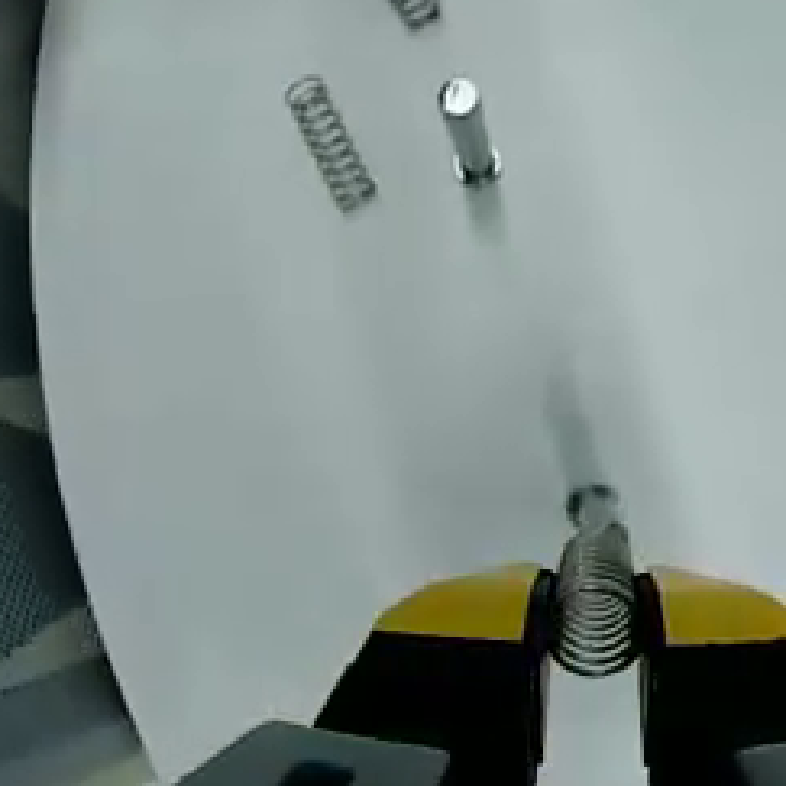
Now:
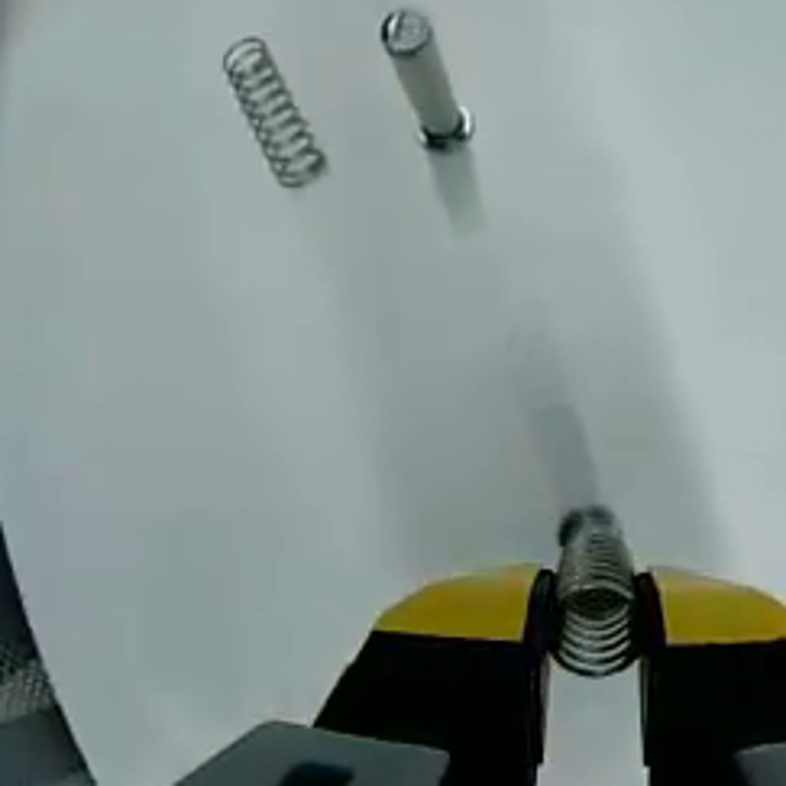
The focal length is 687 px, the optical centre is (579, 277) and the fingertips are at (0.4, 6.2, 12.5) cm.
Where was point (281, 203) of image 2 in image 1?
[334, 225]
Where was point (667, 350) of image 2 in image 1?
[662, 370]
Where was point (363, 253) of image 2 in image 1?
[407, 272]
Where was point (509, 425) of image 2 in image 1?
[528, 428]
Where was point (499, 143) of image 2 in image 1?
[524, 178]
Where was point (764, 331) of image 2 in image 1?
[744, 356]
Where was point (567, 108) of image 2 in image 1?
[583, 152]
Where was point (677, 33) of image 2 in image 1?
[680, 87]
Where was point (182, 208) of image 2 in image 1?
[243, 223]
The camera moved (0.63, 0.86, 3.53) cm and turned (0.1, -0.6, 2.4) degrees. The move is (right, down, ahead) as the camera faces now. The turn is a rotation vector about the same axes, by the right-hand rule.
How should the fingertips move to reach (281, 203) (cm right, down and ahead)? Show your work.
Match in image 1: (334, 225)
Lens distortion: too large to triangulate
Depth by eye ≈ 19.6 cm
Right of the camera ≈ -9.2 cm
Down from the camera ≈ -2.3 cm
From the fingertips = (right, down, depth) − fingertips = (-9.2, -2.3, 19.6) − (0.4, 6.2, 12.5) = (-9.6, -8.5, 7.1) cm
Between the fingers? no
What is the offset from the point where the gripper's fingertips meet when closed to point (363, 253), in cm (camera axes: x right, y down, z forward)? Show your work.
Match in image 1: (407, 272)
Lens distortion: small
Without the rotation = (407, 272) rotated by (-0.1, 0.6, -2.4) degrees = (415, 280)
Parallax in x = 415 − 363 = 52 px
Pixels from centre = 415 − 579 = -164 px
Depth = (focal length × move right − pixels from centre × move ahead) ÷ parallax = (687 × 0.63 − (-164) × 3.53) ÷ 52 = (432.81 − (-578.92)) ÷ 52 = 1011.73 ÷ 52 = 19.5 cm
Right of the camera ≈ -6.3 cm
Down from the camera ≈ -0.7 cm
From the fingertips = (right, down, depth) − fingertips = (-6.3, -0.7, 19.5) − (0.4, 6.2, 12.5) = (-6.7, -6.9, 7.0) cm
Between the fingers? no
